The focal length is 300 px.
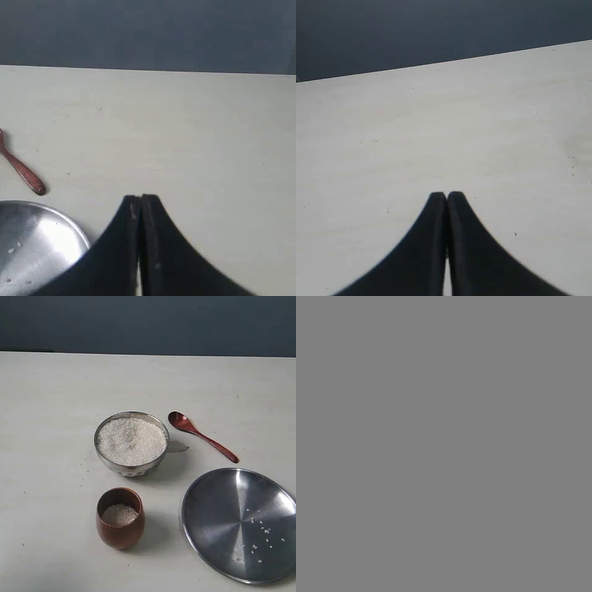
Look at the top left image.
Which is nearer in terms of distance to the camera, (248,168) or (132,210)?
(132,210)

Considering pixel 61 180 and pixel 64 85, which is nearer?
pixel 61 180

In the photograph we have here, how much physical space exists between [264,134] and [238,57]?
504 mm

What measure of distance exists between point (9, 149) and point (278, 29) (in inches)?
31.28

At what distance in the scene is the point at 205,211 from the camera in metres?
0.349

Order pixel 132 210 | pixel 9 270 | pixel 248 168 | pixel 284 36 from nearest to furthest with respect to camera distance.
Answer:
pixel 132 210, pixel 9 270, pixel 248 168, pixel 284 36

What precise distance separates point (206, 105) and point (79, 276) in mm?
505

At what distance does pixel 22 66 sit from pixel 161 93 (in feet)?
1.024

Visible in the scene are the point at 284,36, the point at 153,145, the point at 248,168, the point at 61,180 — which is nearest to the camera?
the point at 61,180

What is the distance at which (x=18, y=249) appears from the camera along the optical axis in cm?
29.6

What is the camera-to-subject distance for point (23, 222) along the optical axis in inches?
12.37

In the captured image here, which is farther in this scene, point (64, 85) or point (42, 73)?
point (42, 73)

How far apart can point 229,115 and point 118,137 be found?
198 millimetres

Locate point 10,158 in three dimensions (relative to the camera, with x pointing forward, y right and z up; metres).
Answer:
(0.391, -0.177, -0.013)

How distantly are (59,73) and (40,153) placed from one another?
0.270 meters

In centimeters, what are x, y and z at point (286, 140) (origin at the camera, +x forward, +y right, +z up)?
(46.7, 21.1, 1.2)

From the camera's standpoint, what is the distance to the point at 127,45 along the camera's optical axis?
0.853 m

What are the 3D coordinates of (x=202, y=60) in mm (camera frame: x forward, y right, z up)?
(901, 161, 262)

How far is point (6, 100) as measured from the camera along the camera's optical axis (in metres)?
0.529

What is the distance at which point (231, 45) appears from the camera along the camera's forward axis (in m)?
0.883

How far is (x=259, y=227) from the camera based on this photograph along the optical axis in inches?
13.18

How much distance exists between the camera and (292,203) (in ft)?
1.197

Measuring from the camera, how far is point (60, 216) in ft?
1.027
